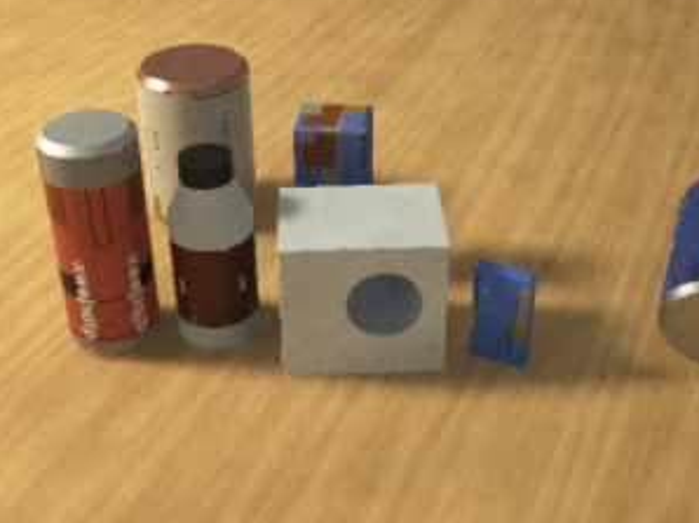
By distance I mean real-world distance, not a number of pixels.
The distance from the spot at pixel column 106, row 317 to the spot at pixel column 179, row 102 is 152 mm.
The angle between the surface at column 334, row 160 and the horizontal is 90°.
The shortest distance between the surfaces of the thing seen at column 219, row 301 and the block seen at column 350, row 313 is 15 mm.
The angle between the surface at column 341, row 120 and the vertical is 88°.
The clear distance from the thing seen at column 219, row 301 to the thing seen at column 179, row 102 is 76 mm.
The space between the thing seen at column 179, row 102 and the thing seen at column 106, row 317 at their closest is 83 mm.
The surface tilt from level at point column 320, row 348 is 90°.
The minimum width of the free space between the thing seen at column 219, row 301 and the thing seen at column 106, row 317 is 10 mm.
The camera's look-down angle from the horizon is 34°.
